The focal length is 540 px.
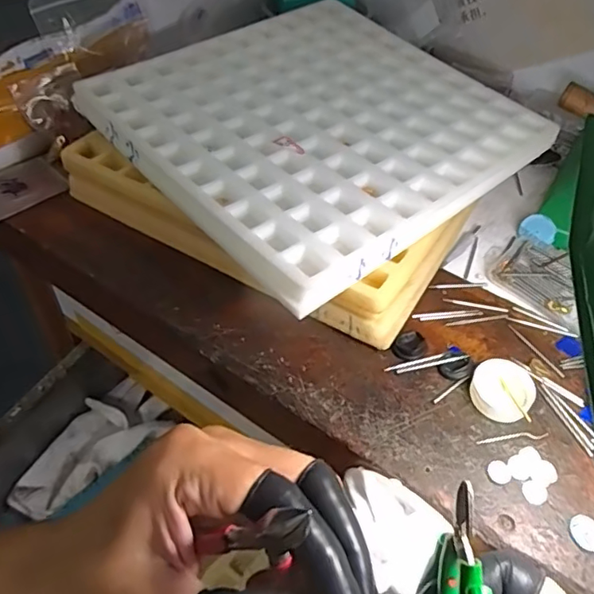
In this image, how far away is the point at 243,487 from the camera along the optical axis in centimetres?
21.2

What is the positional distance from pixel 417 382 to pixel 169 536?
150 mm

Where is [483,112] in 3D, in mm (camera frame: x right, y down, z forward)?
(146, -144, 394)

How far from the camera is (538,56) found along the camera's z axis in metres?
0.479

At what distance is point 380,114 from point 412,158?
0.176 feet

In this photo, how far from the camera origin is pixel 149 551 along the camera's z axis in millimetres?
213

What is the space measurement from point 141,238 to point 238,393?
0.434 feet

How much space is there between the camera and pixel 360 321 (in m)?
0.311

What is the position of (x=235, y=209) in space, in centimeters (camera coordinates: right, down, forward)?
(-3.4, -5.2, 31.6)

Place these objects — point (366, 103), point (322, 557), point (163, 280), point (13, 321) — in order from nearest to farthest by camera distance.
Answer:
point (322, 557), point (163, 280), point (366, 103), point (13, 321)

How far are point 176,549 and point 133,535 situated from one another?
0.016m

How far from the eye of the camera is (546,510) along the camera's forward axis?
257mm

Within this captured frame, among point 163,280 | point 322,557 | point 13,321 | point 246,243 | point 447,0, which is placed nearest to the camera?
point 322,557

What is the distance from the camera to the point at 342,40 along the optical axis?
45.6 centimetres

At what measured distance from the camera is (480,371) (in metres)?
0.296

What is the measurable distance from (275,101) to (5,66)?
0.189 m

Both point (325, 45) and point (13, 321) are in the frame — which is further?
point (13, 321)

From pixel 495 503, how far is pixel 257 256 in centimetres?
16.8

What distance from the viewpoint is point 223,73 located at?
0.409m

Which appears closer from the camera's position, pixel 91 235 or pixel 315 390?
pixel 315 390

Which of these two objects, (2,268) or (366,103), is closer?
(366,103)

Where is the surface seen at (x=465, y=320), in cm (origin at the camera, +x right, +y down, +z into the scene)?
(10.6, 1.3, 33.2)

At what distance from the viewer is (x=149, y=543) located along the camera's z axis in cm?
21.3
